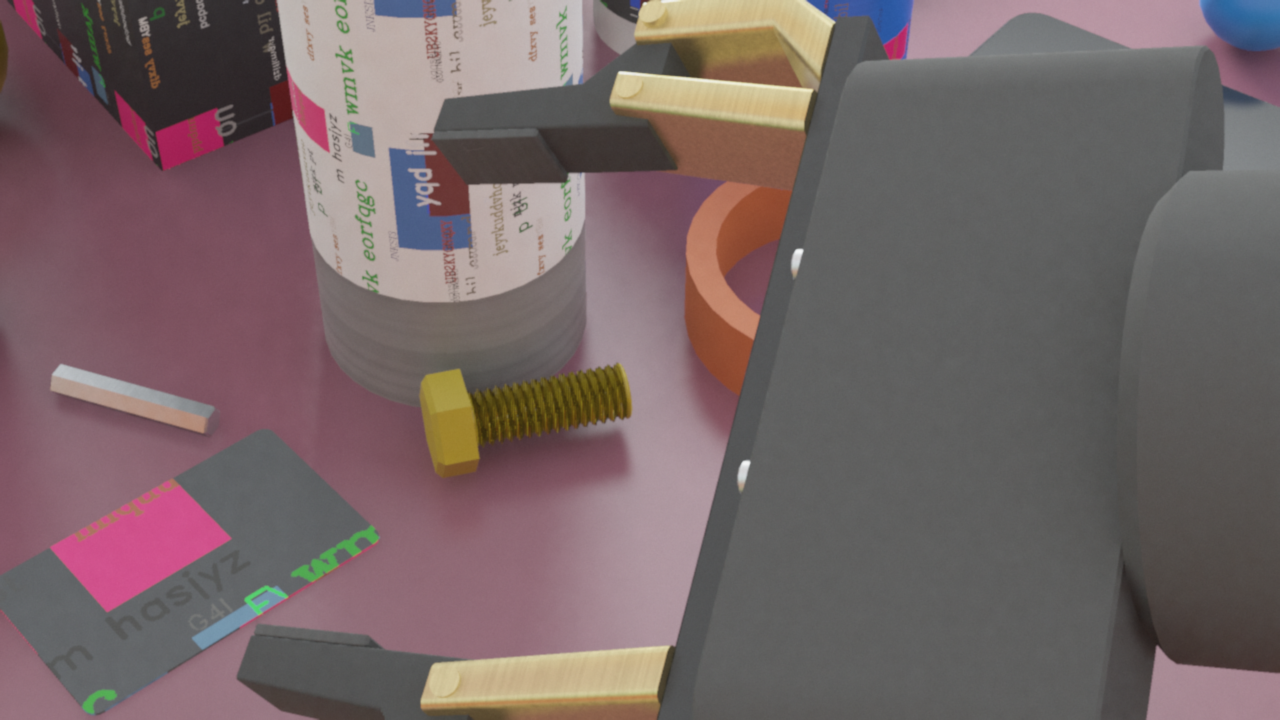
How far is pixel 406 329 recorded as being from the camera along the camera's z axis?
1.726 ft

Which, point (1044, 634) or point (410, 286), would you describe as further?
point (410, 286)

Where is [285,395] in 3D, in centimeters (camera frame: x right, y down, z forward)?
(-9.9, 1.0, 54.9)

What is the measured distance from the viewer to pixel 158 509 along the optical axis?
0.517 m

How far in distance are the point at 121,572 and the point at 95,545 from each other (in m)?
0.012

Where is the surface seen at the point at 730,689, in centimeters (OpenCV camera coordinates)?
(1.1, 4.1, 24.7)

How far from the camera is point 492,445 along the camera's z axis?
20.73 inches

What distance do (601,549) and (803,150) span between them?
0.765 feet

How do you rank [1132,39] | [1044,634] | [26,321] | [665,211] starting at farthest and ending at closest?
[1132,39], [665,211], [26,321], [1044,634]

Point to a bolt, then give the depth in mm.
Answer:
(514, 411), 522 mm

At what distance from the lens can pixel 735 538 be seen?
258mm

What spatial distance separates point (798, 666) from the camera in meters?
0.245

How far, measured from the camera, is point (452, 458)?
1.684 ft

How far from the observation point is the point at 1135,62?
10.77 inches

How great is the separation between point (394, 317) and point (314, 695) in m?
0.254

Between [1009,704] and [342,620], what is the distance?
287 millimetres

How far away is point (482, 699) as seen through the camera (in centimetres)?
26.3

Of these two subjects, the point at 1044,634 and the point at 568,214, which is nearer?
the point at 1044,634
